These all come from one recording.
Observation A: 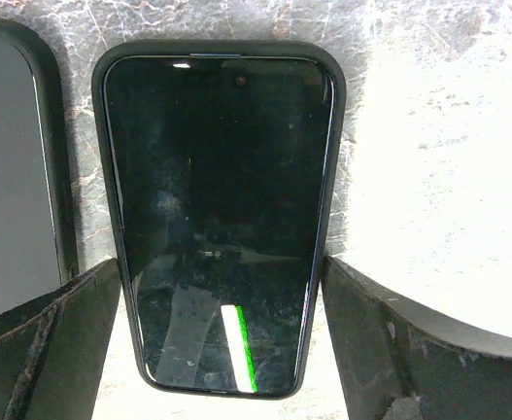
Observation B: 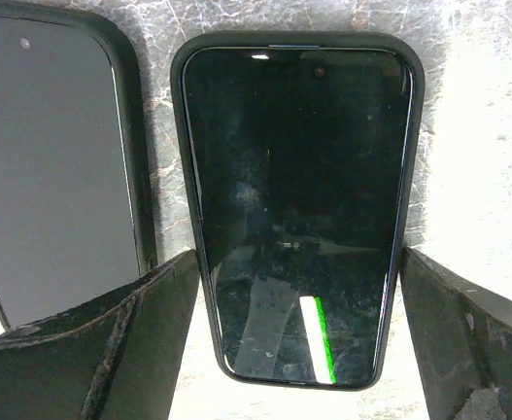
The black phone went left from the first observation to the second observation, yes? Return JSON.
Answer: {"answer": "no"}
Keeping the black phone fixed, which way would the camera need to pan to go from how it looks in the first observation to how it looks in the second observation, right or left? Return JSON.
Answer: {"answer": "left"}
